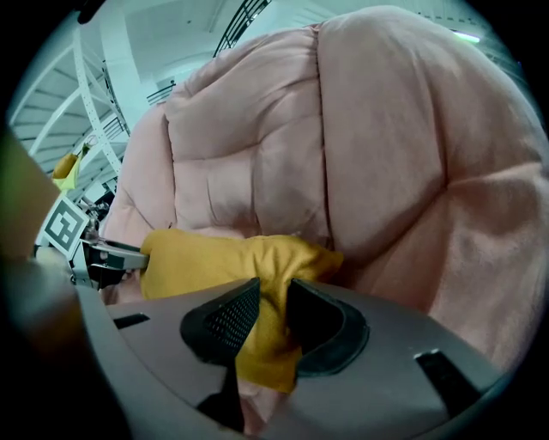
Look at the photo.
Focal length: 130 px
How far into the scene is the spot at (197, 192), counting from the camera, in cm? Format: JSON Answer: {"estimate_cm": 24}
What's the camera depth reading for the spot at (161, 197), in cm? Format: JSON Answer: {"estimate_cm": 25}
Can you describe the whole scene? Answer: A gripper with black fingertips reaches toward a soft yellow item resting on a large, puffy pink padded seat. At the left is another device carrying a black-and-white square marker. Behind the seat is a bright indoor space with white structural beams and dark railings.
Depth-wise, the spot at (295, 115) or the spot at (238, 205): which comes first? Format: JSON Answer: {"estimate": "spot at (295, 115)"}
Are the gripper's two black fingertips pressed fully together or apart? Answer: Slightly apart
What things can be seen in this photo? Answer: A puffy pink padded seat, a yellow cloth item, gripper jaws, a black-and-white square marker, and a white building interior with railings.
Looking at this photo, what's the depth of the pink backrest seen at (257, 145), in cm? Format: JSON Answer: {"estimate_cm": 18}
